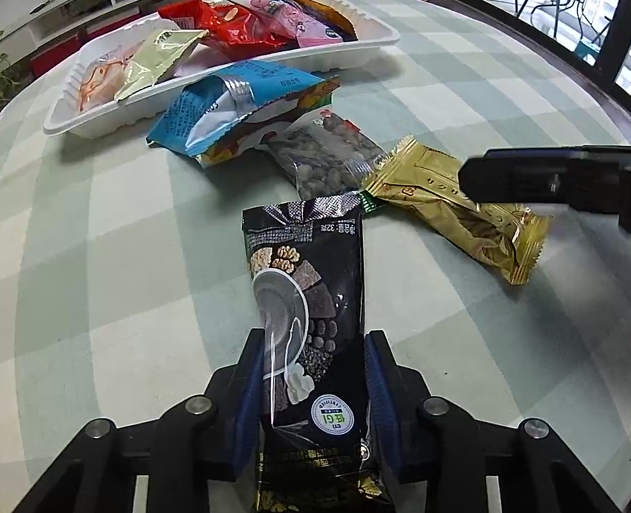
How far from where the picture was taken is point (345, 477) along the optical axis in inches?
3.39

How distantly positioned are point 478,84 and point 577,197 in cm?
20.3

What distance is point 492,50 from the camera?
29.2cm

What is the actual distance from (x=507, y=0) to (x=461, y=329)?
121.62 inches

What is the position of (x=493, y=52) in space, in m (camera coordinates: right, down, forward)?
(0.196, -0.224, 0.289)

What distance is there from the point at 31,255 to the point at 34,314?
41 mm

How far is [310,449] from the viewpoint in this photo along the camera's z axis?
9.0cm

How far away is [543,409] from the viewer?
109 mm

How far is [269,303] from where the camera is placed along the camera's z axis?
0.117 m

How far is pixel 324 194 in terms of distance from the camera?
0.156 m

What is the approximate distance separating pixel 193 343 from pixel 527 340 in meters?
0.143

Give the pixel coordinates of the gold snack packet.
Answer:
(455, 215)

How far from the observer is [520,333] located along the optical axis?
5.07 inches

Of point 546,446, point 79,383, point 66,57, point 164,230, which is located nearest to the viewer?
point 546,446

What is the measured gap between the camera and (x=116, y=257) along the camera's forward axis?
14.8cm

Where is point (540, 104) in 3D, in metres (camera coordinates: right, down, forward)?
(0.199, -0.134, 0.233)

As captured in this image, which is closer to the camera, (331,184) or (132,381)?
(132,381)

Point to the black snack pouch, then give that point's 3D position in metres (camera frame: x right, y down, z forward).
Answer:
(307, 298), at (-0.003, 0.014, 0.116)

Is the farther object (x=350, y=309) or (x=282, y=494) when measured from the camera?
(x=350, y=309)

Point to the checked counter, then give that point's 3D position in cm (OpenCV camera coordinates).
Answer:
(52, 258), at (-14.4, 0.2, 14.6)
